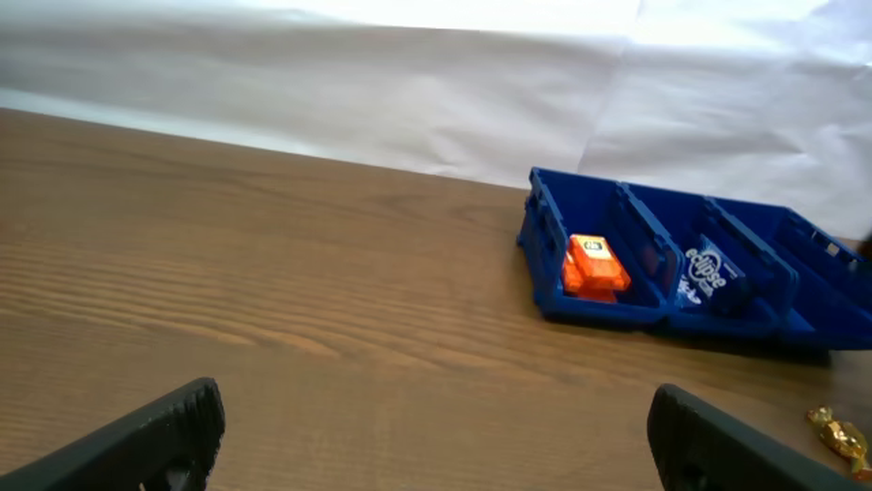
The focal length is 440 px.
[INFO] approach-axis distance from the fingertips to the gold candy: 16.9 centimeters
[INFO] planar fingertip move to the gold candy: 28.6 centimeters to the right, 18.8 centimeters down
